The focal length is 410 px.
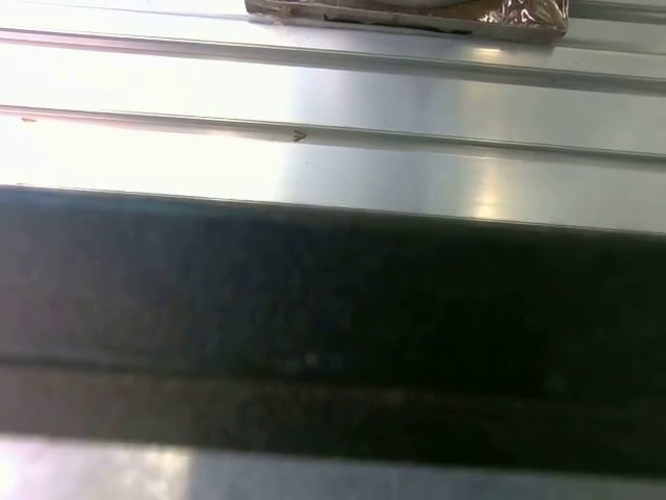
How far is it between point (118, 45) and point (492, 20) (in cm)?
18.8

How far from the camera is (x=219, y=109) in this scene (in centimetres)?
20.3

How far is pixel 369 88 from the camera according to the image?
0.207 m

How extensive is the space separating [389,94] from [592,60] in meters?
0.108

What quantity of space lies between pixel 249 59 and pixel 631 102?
196 millimetres

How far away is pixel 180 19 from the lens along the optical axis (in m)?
0.209

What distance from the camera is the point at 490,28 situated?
204 mm

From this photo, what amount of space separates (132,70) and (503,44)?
0.189m

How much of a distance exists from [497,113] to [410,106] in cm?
4.4

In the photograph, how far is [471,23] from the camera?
202 mm

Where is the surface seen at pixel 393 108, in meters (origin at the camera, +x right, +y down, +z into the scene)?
(0.032, -0.073, 0.207)

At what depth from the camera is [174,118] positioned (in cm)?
20.0

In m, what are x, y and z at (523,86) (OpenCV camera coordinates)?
(0.099, -0.086, 0.210)

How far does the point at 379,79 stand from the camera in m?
0.208

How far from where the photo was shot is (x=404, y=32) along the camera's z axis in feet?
0.690

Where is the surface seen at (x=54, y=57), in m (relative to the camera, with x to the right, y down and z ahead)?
(-0.139, -0.099, 0.206)

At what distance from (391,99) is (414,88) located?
13 millimetres

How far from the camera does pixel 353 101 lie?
20.6 centimetres
